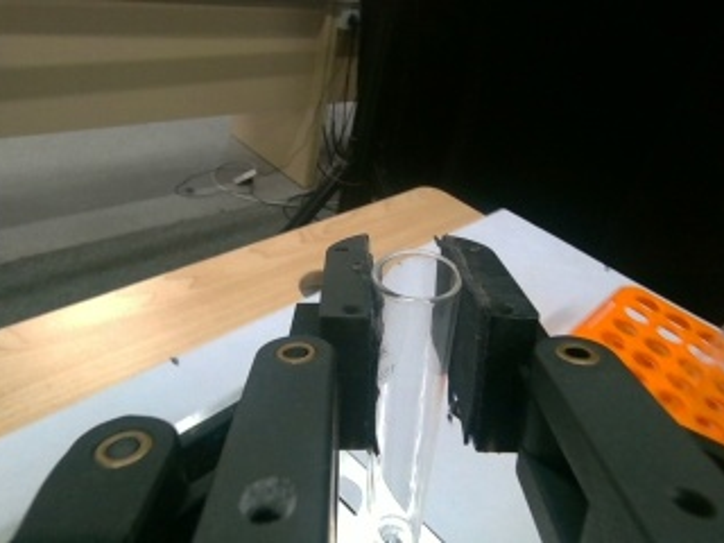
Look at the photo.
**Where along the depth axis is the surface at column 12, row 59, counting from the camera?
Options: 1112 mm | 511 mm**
1112 mm

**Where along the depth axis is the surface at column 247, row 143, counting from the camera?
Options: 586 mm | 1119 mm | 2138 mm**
2138 mm

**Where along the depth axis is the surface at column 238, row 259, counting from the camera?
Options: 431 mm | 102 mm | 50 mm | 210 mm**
431 mm

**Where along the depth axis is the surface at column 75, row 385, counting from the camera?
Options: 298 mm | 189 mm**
298 mm

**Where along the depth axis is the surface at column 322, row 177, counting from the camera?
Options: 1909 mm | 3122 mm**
1909 mm

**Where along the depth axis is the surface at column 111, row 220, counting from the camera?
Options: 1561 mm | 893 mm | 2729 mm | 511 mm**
1561 mm

